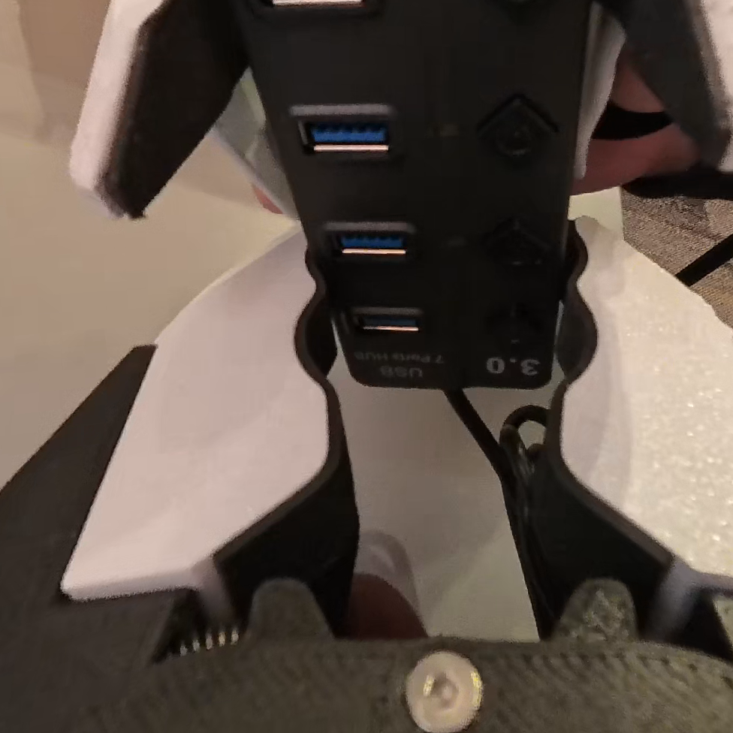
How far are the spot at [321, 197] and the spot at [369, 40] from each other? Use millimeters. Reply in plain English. Measured in 3D, the distance from the spot at [321, 197] to the spot at [369, 40] is 29 millimetres.
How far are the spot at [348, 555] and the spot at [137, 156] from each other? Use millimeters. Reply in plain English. Measured in 3D, the distance from the spot at [348, 555] to the spot at [137, 156] is 159 millimetres.
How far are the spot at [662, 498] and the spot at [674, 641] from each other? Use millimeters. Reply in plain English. Measured in 3D, the distance from the spot at [662, 498] to the spot at [674, 641] is 14 millimetres.
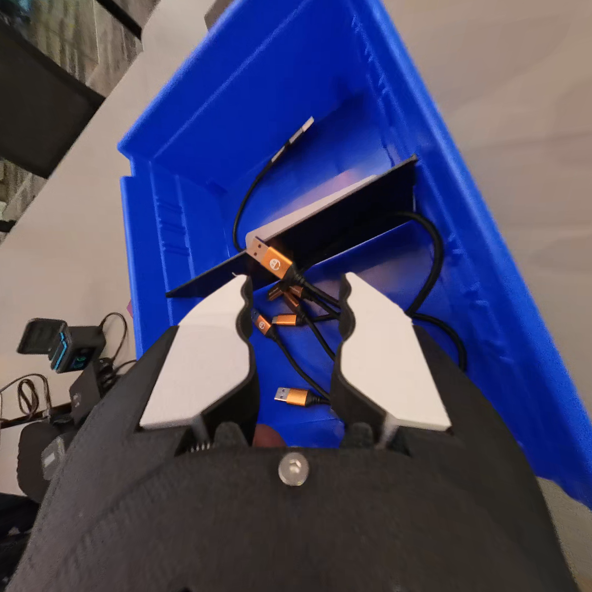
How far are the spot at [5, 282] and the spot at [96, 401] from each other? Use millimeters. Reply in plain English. Measured in 3D, the distance from the spot at [5, 282] to the spot at [96, 401] is 761 millimetres.
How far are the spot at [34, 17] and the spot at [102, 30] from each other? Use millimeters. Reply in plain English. Measured in 3D, the distance from the spot at [34, 17] to the spot at [102, 30] is 2598 millimetres.
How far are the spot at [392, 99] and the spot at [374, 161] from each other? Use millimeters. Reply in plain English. Measured in 3D, the distance from the spot at [392, 99] to the spot at [374, 161] is 82 millimetres.
